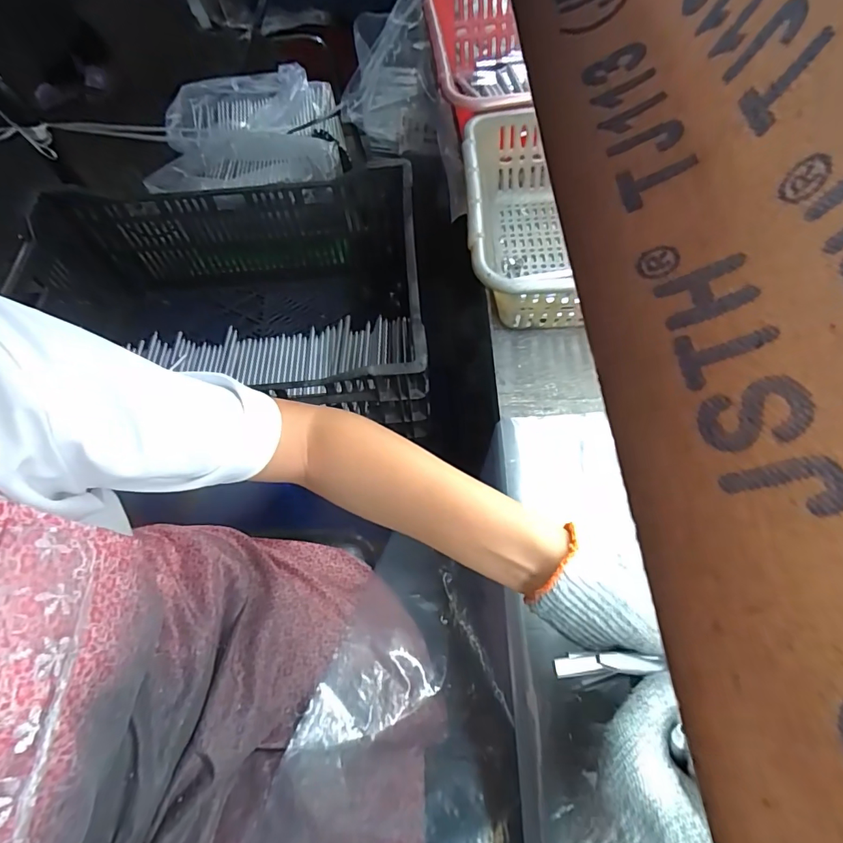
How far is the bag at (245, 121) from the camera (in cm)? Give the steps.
Edge pixels: (145, 181), (342, 164)
Physical span ≈ 43.9 cm
Span in the image = √((342 - 145)² + (181 - 164)²) = 198 px
Focal length ≈ 470 px
Depth = focal length · physical span / span in the image = 470 · 43.9 / 198 = 104.2 cm
